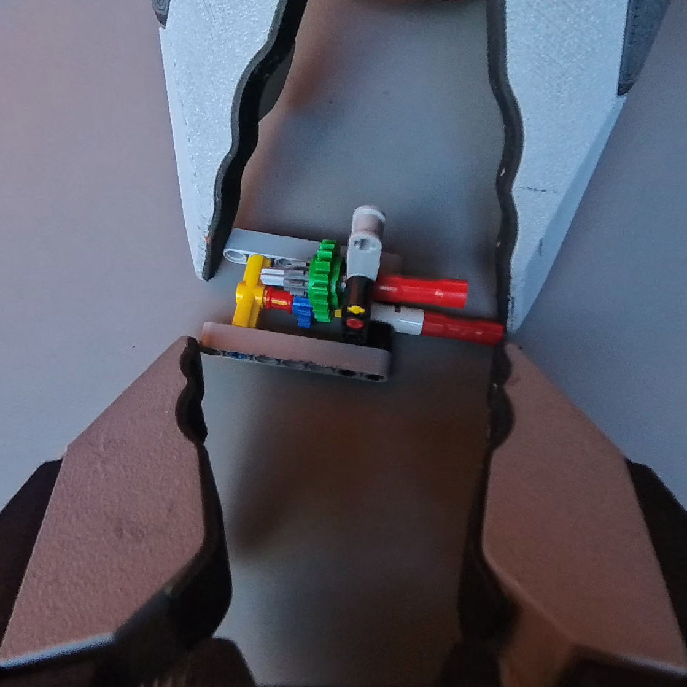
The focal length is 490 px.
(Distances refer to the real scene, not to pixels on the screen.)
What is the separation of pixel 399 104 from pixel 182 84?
8.2cm

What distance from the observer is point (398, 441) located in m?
0.144

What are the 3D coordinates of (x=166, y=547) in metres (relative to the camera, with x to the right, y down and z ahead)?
(-0.026, 0.031, 0.071)

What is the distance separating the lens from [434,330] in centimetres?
14.5

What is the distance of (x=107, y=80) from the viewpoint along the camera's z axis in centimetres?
18.6

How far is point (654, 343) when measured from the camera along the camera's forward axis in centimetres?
15.2

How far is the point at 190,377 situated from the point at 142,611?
0.057 m

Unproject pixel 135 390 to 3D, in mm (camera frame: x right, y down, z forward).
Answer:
(-45, 11, 107)

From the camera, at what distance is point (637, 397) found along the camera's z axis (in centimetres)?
14.6

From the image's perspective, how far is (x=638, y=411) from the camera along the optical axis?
14.5 centimetres

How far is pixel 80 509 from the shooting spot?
77mm

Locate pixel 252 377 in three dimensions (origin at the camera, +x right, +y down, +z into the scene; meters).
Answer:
(-0.028, 0.011, 0.151)

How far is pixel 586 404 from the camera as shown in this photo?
0.146 m

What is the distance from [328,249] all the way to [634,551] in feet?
0.314

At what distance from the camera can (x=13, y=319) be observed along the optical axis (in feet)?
0.521
